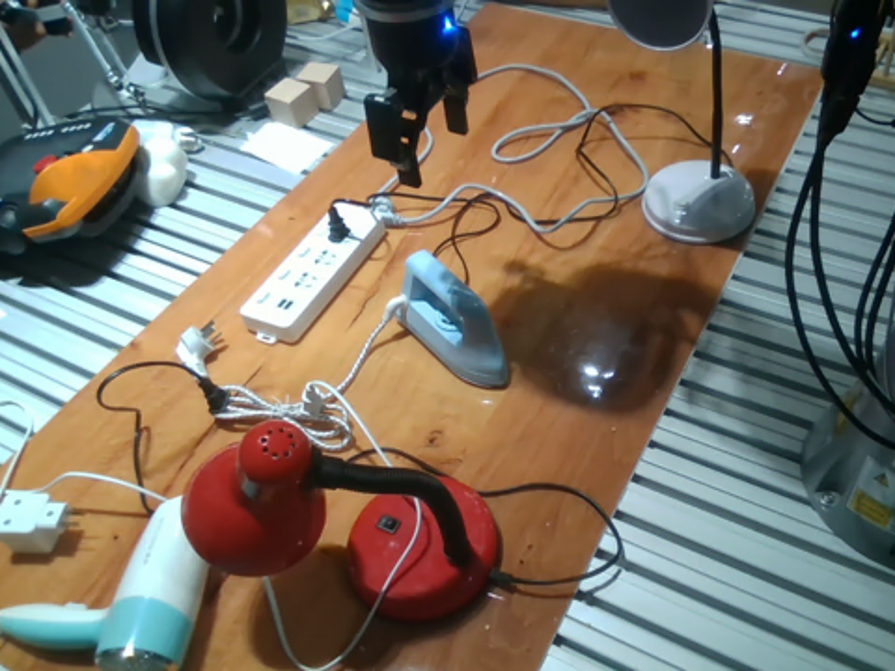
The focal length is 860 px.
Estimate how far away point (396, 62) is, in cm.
72.4
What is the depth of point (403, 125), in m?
0.77
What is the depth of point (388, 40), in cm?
71.1
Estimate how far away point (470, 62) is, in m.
0.82
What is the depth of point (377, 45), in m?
0.72
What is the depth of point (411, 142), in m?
0.77
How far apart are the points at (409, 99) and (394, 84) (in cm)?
1.8
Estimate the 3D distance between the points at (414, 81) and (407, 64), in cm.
2.5
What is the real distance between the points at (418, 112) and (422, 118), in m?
0.006
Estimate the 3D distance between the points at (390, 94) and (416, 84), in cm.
2.9
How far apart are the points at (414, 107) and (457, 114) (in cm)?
9.0
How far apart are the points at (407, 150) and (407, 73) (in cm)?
6.7
